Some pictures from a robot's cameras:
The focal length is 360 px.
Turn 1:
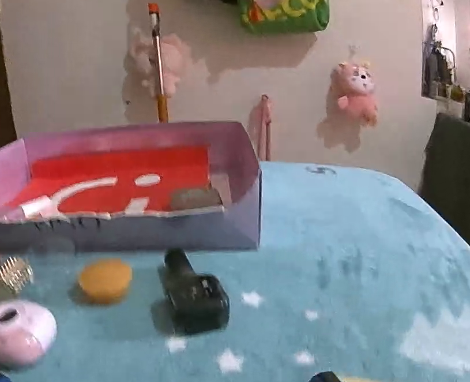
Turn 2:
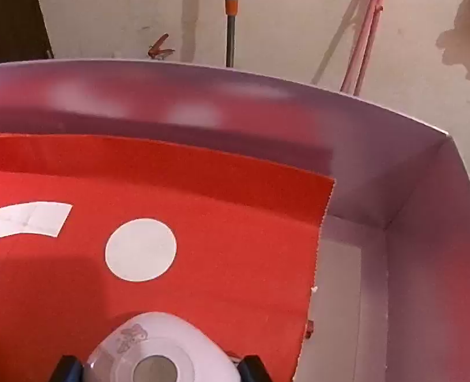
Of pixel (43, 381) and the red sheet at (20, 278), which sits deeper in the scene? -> the red sheet at (20, 278)
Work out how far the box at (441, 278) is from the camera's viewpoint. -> 11 centimetres
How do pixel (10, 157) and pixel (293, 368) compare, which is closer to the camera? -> pixel (293, 368)
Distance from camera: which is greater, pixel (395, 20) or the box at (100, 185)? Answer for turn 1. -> pixel (395, 20)
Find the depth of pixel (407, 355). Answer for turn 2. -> 11 centimetres
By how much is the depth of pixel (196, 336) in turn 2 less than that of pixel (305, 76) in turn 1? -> 123 centimetres
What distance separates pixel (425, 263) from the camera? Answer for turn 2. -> 13 centimetres
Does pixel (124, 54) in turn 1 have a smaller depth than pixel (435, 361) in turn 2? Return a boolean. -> false
